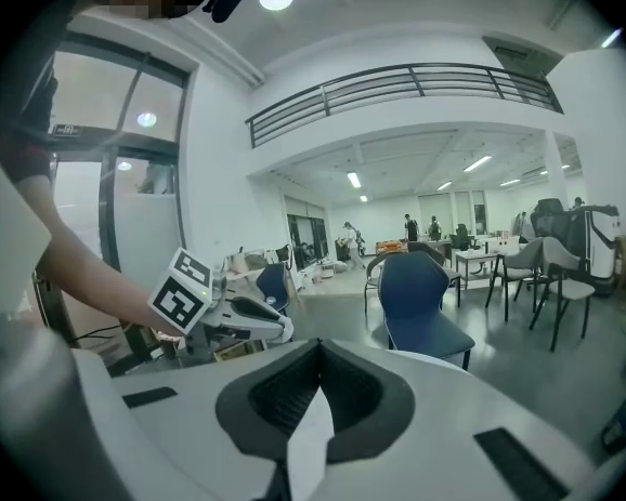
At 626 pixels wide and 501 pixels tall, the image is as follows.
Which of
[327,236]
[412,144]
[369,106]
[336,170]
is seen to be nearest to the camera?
[369,106]

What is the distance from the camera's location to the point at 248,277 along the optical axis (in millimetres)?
2172

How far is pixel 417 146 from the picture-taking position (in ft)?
9.255

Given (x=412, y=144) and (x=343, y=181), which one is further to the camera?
(x=343, y=181)

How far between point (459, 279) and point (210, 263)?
3.390 m

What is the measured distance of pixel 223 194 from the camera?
2.584 meters

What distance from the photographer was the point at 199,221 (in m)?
2.174

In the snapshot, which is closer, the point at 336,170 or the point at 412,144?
the point at 412,144

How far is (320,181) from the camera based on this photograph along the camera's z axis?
4.664 m

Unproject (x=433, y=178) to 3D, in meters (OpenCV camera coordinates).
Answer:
(4.153, -2.549, 4.613)

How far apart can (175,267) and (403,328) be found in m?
1.111

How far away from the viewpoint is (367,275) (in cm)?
214.4

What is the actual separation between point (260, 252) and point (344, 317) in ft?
5.315

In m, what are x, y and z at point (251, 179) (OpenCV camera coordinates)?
(-1.297, -1.514, 3.213)

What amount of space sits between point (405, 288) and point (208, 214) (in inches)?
107.83

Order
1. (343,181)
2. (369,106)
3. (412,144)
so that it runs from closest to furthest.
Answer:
1. (369,106)
2. (412,144)
3. (343,181)

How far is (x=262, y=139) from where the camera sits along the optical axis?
2.977 m

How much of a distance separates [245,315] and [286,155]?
3026 millimetres

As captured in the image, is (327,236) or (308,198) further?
(327,236)

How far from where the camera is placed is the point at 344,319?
2.257 metres

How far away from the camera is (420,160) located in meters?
3.478

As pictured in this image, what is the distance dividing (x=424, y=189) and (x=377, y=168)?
293.6 centimetres

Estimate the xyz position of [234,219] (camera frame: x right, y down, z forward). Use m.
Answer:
(-1.420, -0.571, 2.788)
